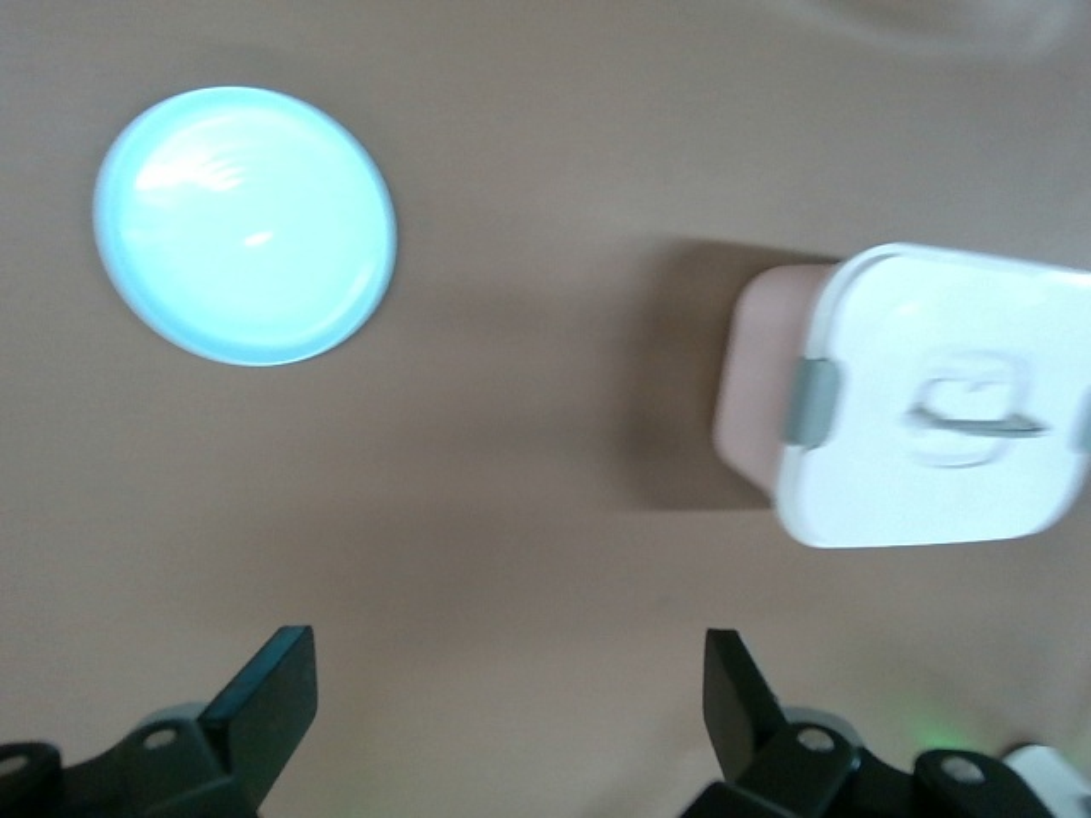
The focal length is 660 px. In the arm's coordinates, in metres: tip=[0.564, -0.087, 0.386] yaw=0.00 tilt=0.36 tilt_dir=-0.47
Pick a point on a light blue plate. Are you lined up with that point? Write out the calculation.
Light blue plate: at (248, 237)
Spot straight below the gripper: (380, 382)
Error right in the image ≈ -0.084 m
Error up in the image ≈ 0.113 m
Image right, in the arm's axes = (cos(yaw), sin(yaw)) = (cos(0.00), sin(0.00)) = (1.000, 0.000)
Image up, in the arm's axes = (-sin(yaw), cos(yaw)) = (0.000, 1.000)
Move = error right × image right + error up × image up = -0.084 × (1.000, 0.000) + 0.113 × (0.000, 1.000) = (-0.084, 0.113) m
Goal = tip + move = (0.564, -0.087) + (-0.084, 0.113) = (0.480, 0.026) m
Length of the move = √((-0.084)² + 0.113²) = 0.141 m
Lined up (within 0.02 m)? 0.141 ≥ 0.02, so no
